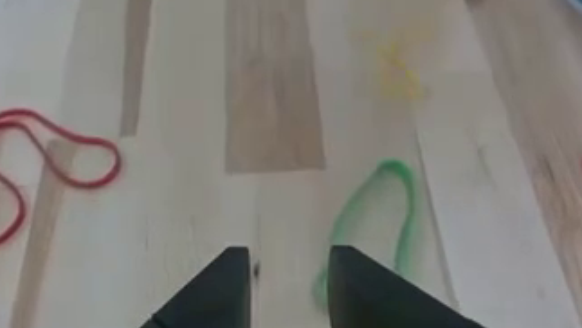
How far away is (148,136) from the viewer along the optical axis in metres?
0.281

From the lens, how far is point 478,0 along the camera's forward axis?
0.336 meters

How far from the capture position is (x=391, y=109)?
0.291 metres

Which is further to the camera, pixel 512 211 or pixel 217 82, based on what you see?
pixel 217 82

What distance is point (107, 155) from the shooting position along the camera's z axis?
0.901 ft

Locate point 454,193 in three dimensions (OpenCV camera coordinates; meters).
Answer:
(0.070, 0.013, 0.263)

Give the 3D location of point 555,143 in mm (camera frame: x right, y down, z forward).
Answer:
(120, -9, 279)

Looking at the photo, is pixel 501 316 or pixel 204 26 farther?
pixel 204 26

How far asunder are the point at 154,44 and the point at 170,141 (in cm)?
7.0

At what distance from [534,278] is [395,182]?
0.067 meters

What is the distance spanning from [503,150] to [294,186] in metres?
0.097

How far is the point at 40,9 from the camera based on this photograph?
33.6cm

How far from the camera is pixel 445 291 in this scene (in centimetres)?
23.7

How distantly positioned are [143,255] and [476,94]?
6.96 inches

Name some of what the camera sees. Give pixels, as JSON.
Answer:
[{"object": "green band", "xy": [373, 215]}]

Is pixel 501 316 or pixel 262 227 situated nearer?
pixel 501 316

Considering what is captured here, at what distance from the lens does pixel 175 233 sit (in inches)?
9.86

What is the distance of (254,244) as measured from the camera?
248 millimetres
